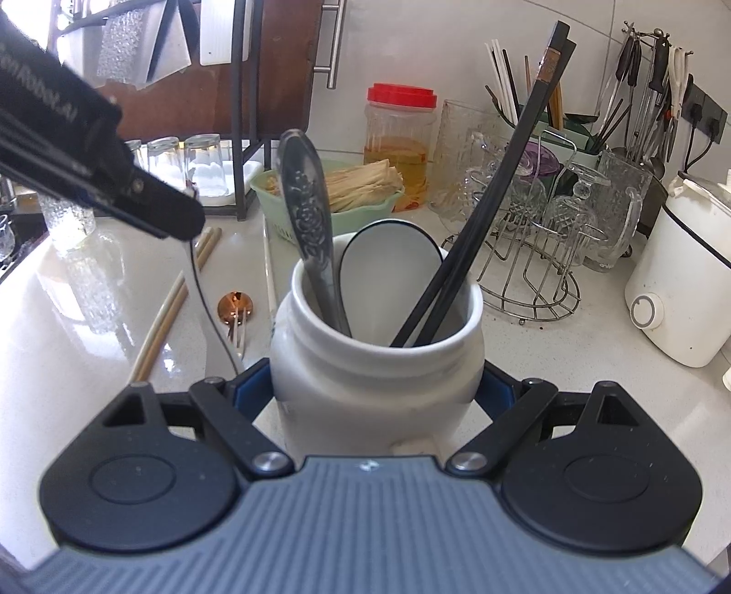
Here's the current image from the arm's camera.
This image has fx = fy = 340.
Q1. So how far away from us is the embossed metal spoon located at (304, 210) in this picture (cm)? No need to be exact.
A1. Maybe 10 centimeters.

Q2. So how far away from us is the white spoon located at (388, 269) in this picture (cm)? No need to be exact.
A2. Maybe 12 centimeters.

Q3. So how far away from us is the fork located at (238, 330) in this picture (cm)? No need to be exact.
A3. Maybe 25 centimeters.

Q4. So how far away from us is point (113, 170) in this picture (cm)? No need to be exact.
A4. Maybe 8 centimeters.

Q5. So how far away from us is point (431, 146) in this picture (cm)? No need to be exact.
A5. Maybe 45 centimeters.

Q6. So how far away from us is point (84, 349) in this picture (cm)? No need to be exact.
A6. Maybe 21 centimeters.

